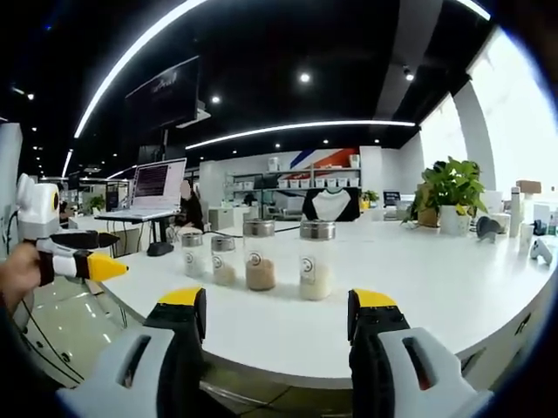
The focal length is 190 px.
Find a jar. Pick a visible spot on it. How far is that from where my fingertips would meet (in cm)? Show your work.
Where the fingertips would meet: pixel (291, 283), depth ≈ 12.8 cm
Jar: pixel (258, 231), depth ≈ 29.4 cm
Ahead = object depth - fingertip depth = 29.4 - 12.8 = 16.6 cm
Right of the fingertips ≈ -4.0 cm
Down from the fingertips ≈ -1.9 cm
Total distance = sqrt(ahead^2 + right^2 + down^2) = sqrt(16.6^2 + (-4.0)^2 + (-1.9)^2) = 17.2 cm
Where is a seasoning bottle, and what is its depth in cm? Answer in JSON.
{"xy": [223, 252], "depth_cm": 31.6}
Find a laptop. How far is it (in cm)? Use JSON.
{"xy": [158, 180], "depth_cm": 76.7}
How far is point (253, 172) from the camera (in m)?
5.691
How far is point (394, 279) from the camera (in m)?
0.289
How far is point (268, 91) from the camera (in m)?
2.906
